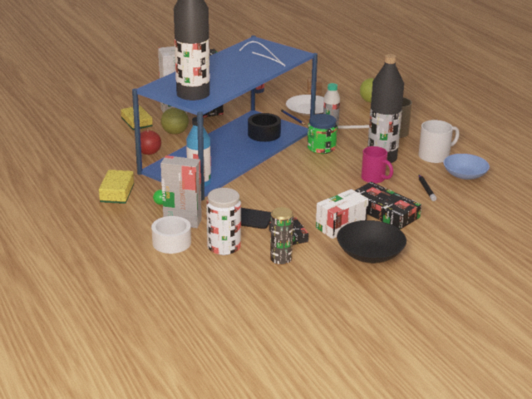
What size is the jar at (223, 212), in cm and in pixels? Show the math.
Real size ≈ 16.1 cm
Endpoints: (223, 188), (223, 254)
Size in the image = 254 - 188 = 66 px
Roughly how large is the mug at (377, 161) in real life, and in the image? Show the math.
Real size ≈ 10.4 cm
Endpoints: (376, 183), (379, 146)
Size in the image = sqrt((379 - 376)^2 + (183 - 146)^2) = 37 px
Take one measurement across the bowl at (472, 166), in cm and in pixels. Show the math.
Real size ≈ 12.1 cm
Endpoints: (445, 166), (489, 166)
Size in the image = 489 - 445 = 44 px
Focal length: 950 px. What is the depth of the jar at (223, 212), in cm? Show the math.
Depth = focal length * real size / size in the image = 950 * 16.1 / 66 = 231.7 cm
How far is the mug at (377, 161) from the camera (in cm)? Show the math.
Depth = focal length * real size / size in the image = 950 * 10.4 / 37 = 267.0 cm
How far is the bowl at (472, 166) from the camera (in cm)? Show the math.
Depth = focal length * real size / size in the image = 950 * 12.1 / 44 = 261.2 cm
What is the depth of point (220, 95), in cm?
250.2
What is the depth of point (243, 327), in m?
2.062
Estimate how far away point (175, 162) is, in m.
2.338
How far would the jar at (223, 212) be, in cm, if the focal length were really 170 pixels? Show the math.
Depth = focal length * real size / size in the image = 170 * 16.1 / 66 = 41.5 cm
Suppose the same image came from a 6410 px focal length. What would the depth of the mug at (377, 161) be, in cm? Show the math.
Depth = focal length * real size / size in the image = 6410 * 10.4 / 37 = 1801.7 cm
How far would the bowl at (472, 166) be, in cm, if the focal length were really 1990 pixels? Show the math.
Depth = focal length * real size / size in the image = 1990 * 12.1 / 44 = 547.2 cm
